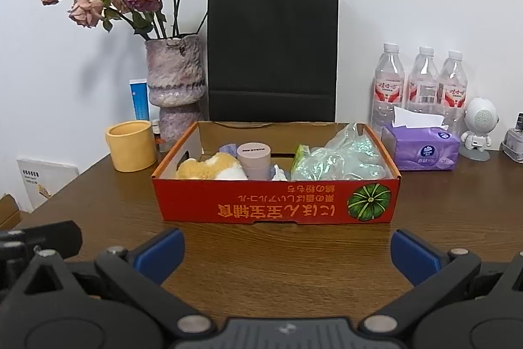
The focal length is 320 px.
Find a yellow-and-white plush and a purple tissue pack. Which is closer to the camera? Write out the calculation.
Yellow-and-white plush: at (223, 166), depth ≈ 46.7 cm
Purple tissue pack: at (419, 149), depth ≈ 55.4 cm
Depths: 46.7 < 55.4
Closer: yellow-and-white plush
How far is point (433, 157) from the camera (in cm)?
56.0
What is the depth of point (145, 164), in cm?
58.3
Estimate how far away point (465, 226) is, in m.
0.410
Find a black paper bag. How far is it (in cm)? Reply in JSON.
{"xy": [272, 48], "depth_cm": 57.0}
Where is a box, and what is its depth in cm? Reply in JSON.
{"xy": [182, 199], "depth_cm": 41.0}
